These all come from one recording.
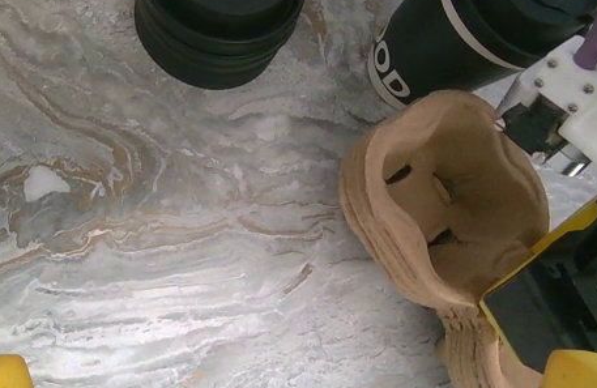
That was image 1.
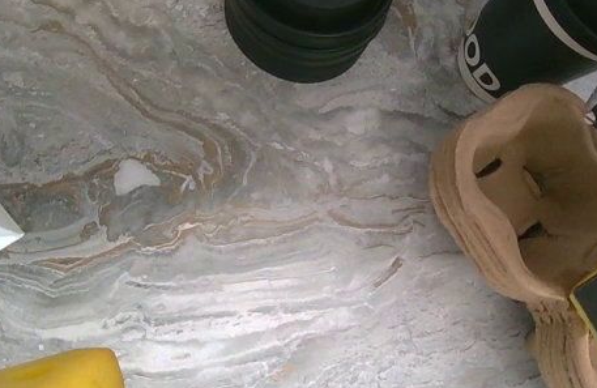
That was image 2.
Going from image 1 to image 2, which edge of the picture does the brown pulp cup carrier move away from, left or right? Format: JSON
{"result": "left"}

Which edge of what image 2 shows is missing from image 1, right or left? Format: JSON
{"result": "left"}

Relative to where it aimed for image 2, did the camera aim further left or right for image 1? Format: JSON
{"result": "right"}

